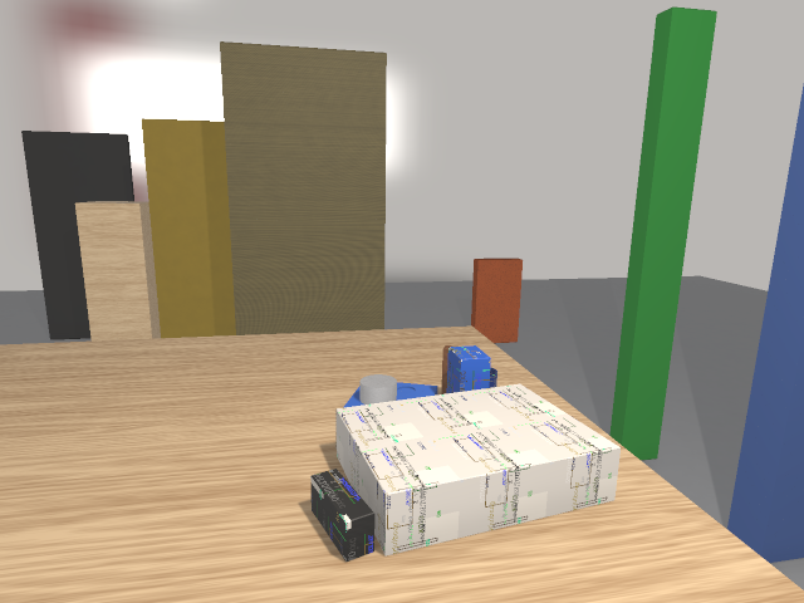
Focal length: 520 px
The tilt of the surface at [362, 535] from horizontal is 90°.
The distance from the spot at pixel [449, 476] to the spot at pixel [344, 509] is 3.8 inches.
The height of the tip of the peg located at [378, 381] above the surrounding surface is 1.1 inches.
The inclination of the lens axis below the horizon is 13°.
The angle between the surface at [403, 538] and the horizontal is 90°.
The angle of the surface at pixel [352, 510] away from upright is 90°.
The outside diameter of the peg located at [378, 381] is 2.0 inches.
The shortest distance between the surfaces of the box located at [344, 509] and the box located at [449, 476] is 0.3 inches.
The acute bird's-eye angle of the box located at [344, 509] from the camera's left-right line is 60°.
